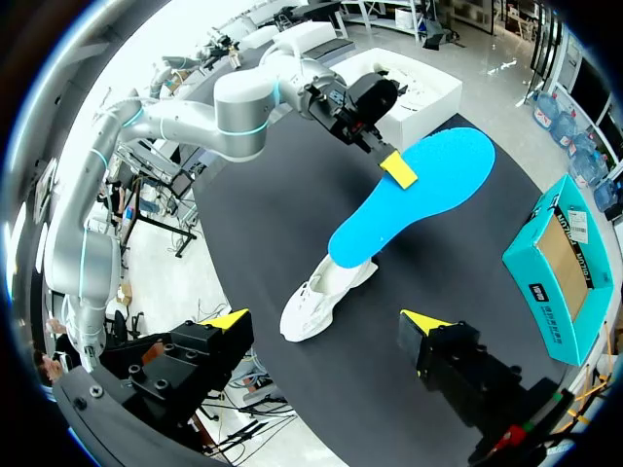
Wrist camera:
Say the depth of the spot at pixel 228,163.
A. 391 millimetres
B. 745 millimetres
C. 206 millimetres
D. 1418 millimetres
=> B
Okay, the spot at pixel 385,214 versus the spot at pixel 373,321: which one's closer to the camera?
A. the spot at pixel 373,321
B. the spot at pixel 385,214
=> B
From where this photo was taken, how far away is the spot at pixel 467,159?
A. 177 millimetres
B. 110 millimetres
=> A
Please tell me the depth of the spot at pixel 470,109 as seen from the camera.
A. 1011 millimetres
B. 522 millimetres
=> B
How far is the spot at pixel 481,134 from where the picture was taken?
A. 711 millimetres
B. 1493 millimetres
C. 338 millimetres
D. 161 millimetres
=> D
For this image, determine the depth of the spot at pixel 157,195.
A. 3377 millimetres
B. 2351 millimetres
=> B
Now find how far the spot at pixel 385,214 is from the spot at pixel 228,163.
A. 1636 millimetres
B. 755 millimetres
=> B
Taking depth into account, what's the distance between the spot at pixel 481,134 and the spot at pixel 373,321?
A. 423 millimetres
B. 229 millimetres
=> A
